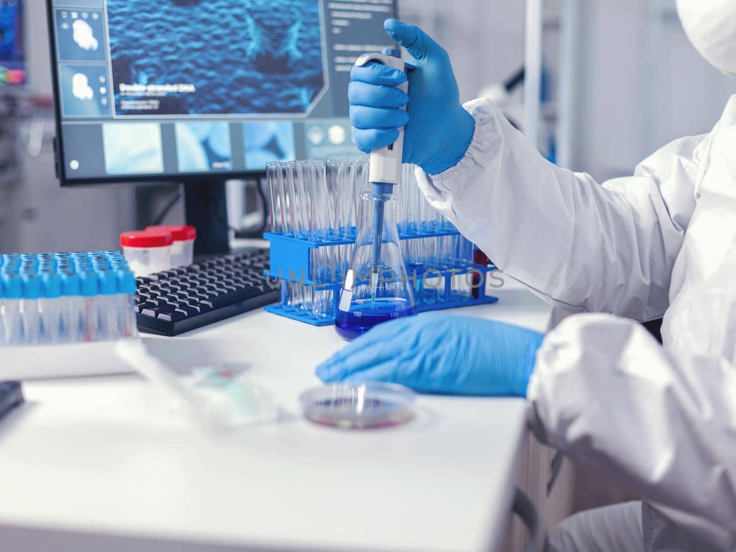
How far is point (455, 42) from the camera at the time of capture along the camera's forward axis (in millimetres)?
4136

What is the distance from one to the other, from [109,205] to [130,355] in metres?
1.99

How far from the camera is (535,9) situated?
8.29ft

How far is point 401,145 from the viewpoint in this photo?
936 mm

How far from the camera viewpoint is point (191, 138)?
138 centimetres

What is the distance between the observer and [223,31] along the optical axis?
1384 millimetres

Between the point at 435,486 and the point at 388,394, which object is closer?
the point at 435,486

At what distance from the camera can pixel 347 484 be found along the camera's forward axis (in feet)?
1.77

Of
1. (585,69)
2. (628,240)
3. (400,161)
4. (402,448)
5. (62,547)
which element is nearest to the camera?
(62,547)

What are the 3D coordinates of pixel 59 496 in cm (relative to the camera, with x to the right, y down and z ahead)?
(-21, 15, 52)

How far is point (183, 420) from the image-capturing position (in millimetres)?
658

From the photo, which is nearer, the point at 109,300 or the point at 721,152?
the point at 109,300

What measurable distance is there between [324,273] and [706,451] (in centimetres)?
55

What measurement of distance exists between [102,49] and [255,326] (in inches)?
24.1

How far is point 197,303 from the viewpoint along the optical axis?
1.02m

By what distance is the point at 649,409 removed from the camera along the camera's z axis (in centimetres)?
64

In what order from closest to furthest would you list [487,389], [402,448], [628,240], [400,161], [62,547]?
1. [62,547]
2. [402,448]
3. [487,389]
4. [400,161]
5. [628,240]

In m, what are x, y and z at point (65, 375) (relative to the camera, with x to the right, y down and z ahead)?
(-0.31, 0.10, 0.77)

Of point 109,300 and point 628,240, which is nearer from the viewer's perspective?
point 109,300

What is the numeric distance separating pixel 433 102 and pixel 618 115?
9.63ft

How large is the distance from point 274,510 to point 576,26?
3553mm

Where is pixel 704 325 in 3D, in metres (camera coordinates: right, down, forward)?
(0.38, 0.06, 0.84)

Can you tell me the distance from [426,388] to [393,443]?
13cm
